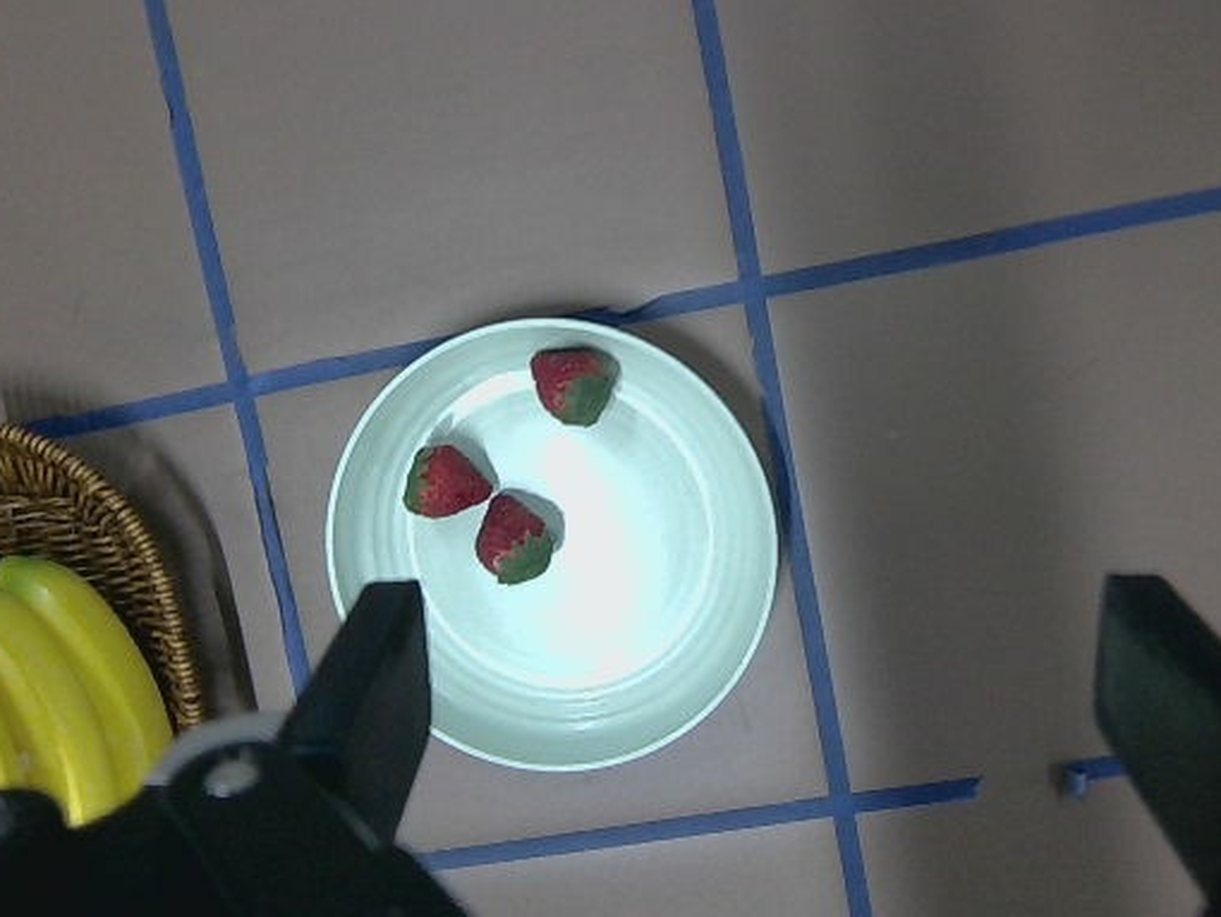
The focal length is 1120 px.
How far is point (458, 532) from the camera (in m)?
0.501
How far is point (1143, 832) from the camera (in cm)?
49.5
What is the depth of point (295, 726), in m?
0.110
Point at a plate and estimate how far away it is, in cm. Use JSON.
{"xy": [582, 666], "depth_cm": 50.3}
